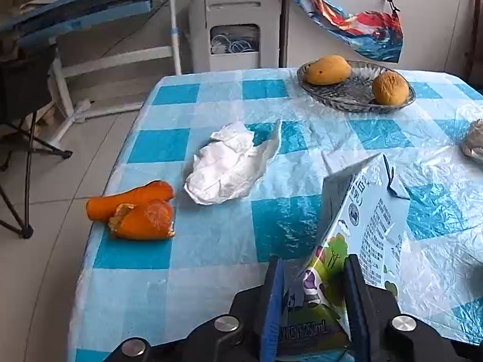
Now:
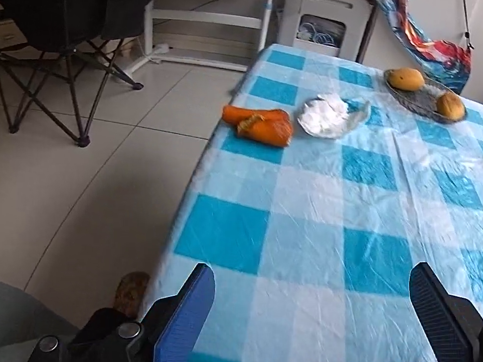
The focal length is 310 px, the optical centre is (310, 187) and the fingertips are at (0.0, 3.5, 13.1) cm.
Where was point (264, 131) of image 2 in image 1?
[137, 226]
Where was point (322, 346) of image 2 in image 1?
out of view
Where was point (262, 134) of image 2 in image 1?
[136, 230]
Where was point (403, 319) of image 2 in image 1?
out of view
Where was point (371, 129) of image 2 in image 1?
[291, 159]
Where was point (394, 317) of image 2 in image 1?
out of view
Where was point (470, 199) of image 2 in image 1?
[449, 218]
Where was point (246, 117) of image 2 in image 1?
[113, 210]
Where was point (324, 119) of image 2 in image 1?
[222, 170]
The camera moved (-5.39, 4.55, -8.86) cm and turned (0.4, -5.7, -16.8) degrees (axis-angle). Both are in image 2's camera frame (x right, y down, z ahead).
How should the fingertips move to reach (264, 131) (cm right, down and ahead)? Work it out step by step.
In image 1: (137, 226)
Lens distortion: too large to triangulate
Estimated depth: about 27.4 cm
Right of the camera = (x - centre x) * depth / focal length = (264 - 310) * 27.4 / 310 = -4.1 cm
Down from the camera = (y - centre y) * depth / focal length = (131 - 187) * 27.4 / 310 = -4.9 cm
From the fingertips = (right, down, depth) - fingertips = (-4.1, -4.9, 27.4) - (0.0, 3.5, 13.1) = (-4.1, -8.4, 14.3) cm
Would closing now pinch that exact spot? no
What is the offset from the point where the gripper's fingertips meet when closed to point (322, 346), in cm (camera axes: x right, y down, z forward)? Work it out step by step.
In image 1: out of view, so can't triangulate
Estimated depth: about 15.6 cm
Right of the camera: about 0.7 cm
Down from the camera: about 8.8 cm
From the fingertips = (right, down, depth) - fingertips = (0.7, 8.8, 15.6) - (0.0, 3.5, 13.1) = (0.7, 5.3, 2.5) cm
Would closing now pinch that exact spot? no
